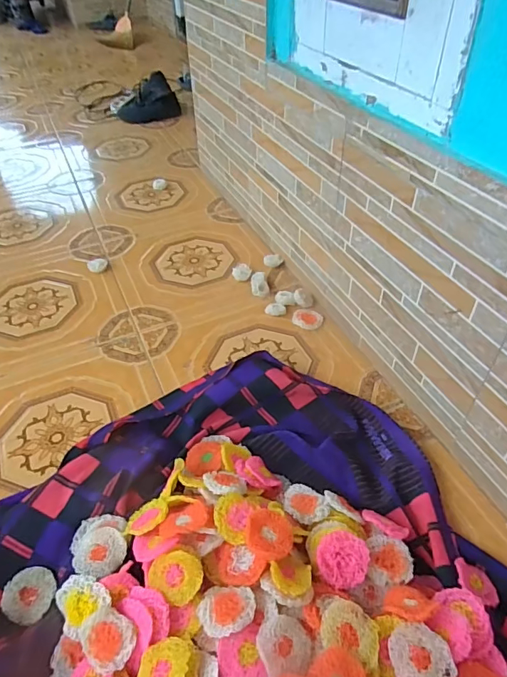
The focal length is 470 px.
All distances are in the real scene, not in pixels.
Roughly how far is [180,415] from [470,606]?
1.608ft

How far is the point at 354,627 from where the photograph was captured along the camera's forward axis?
51.8 cm

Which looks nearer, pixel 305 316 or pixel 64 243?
pixel 305 316

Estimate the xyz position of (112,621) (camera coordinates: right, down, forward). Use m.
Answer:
(-0.161, 0.323, 0.534)

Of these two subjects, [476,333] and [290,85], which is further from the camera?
[290,85]

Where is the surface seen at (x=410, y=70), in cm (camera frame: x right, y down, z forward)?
(20.7, -35.3, 61.7)

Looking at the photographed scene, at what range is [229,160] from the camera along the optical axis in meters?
1.243

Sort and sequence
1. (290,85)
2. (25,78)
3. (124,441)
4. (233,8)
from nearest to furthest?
(124,441) → (290,85) → (233,8) → (25,78)

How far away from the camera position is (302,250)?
3.333 ft

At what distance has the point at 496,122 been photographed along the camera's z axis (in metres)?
0.519

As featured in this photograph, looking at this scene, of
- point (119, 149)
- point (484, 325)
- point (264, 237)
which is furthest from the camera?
point (119, 149)

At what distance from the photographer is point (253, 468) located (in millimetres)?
704

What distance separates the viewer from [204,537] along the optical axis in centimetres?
60.0

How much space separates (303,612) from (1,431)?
593 millimetres

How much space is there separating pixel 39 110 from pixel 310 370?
1.671 m

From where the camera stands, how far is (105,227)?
4.145 ft

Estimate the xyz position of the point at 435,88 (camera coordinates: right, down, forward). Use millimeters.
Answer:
(228, -314, 587)

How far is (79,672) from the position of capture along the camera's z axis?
0.532 metres

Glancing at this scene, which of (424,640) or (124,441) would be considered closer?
(424,640)

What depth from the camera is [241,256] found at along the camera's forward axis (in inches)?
45.61

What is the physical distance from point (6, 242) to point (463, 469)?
1179 mm

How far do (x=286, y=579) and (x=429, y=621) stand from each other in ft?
0.555

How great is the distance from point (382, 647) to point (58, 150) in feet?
5.456
